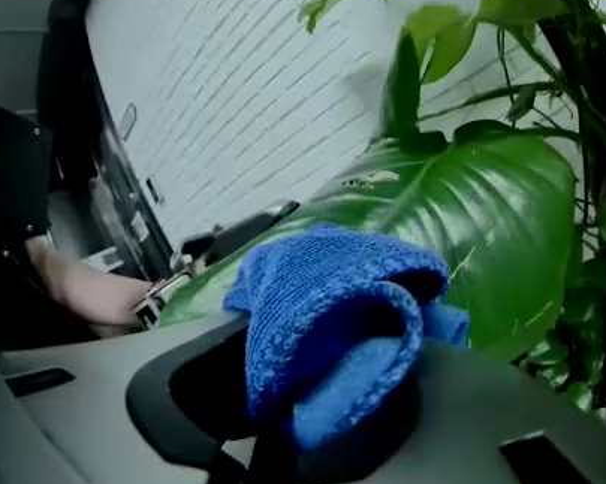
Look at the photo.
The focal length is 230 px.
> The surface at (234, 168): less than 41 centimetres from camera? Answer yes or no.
no
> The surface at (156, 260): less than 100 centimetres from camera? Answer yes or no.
no
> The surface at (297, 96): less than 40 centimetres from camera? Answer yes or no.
no
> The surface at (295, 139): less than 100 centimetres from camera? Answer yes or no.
yes
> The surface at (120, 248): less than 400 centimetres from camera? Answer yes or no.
yes
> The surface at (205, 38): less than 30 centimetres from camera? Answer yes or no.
no
